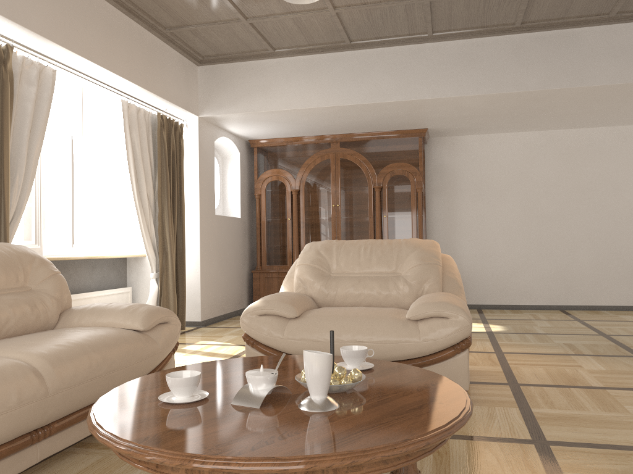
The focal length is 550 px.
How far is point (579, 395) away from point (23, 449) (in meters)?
2.72

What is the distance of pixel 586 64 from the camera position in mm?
5083

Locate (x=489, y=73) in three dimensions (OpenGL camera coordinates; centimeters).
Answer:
(167, 158, -529)

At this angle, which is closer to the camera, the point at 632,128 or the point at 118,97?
the point at 118,97

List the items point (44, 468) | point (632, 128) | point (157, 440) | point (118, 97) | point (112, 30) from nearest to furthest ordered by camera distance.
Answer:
point (157, 440) → point (44, 468) → point (112, 30) → point (118, 97) → point (632, 128)

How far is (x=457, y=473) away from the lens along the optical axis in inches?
79.9

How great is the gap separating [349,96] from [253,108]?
3.43 feet

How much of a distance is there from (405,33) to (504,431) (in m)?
4.00

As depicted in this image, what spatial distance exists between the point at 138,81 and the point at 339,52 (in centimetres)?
204

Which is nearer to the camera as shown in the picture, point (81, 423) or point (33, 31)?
point (81, 423)

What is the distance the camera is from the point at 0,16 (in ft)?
11.1

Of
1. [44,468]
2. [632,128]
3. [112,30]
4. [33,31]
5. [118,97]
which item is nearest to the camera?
[44,468]

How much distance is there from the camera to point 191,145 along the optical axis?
6.01 metres

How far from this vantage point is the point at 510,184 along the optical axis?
23.4ft

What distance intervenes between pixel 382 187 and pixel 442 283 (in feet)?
11.6

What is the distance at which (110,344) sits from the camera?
241cm

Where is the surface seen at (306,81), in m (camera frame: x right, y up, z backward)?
(-0.10, 1.62, -5.71)

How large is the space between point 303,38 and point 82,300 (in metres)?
3.32

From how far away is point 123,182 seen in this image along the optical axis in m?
6.20

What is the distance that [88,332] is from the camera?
248 cm

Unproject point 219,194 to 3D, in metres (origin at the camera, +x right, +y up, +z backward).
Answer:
(-1.26, 0.55, -7.07)

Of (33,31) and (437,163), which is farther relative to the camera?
(437,163)

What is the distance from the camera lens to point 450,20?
16.4 feet
